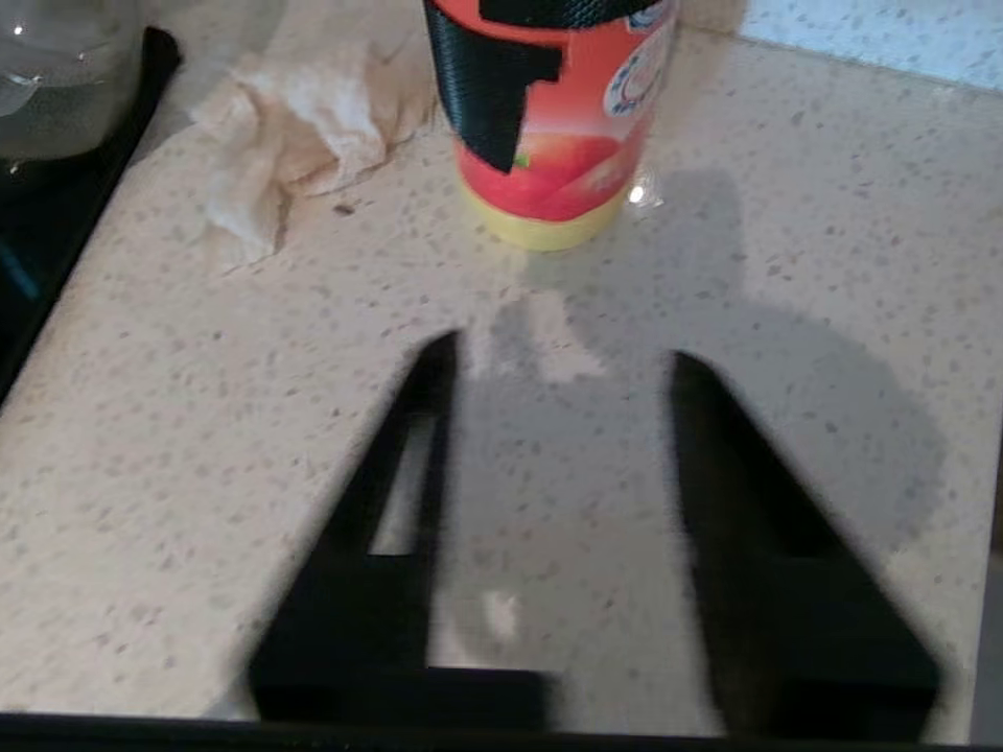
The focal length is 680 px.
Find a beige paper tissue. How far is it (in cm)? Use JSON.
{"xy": [311, 116], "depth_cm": 20.5}
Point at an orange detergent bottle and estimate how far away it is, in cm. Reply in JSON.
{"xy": [549, 64], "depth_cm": 13.7}
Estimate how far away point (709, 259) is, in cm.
20.2
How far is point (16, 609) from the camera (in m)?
0.179
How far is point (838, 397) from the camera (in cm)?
18.9
